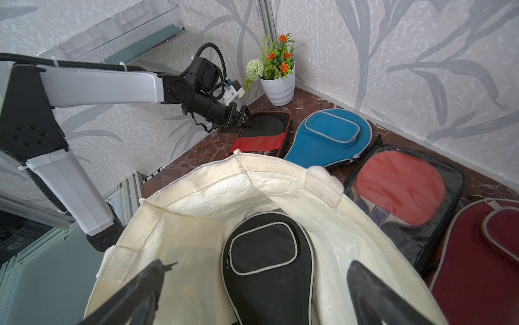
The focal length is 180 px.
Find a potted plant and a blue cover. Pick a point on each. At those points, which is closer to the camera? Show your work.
Potted plant: at (272, 69), depth: about 59.4 cm
Blue cover: at (332, 139), depth: about 48.6 cm
Comparison: 48.6 < 59.4
Closer: blue cover
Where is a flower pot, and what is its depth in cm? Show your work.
Position in the image: (278, 88)
Edge pixels: (266, 94), (295, 83)
Apparent size = sqrt((295 - 266)^2 + (94 - 83)^2) = 31 px
Physical size: about 10.5 cm
Depth = focal length * physical size / apparent size = 180 * 10.5 / 31 = 61.0 cm
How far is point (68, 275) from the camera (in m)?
0.56
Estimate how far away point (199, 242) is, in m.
0.37
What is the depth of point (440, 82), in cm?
37.9
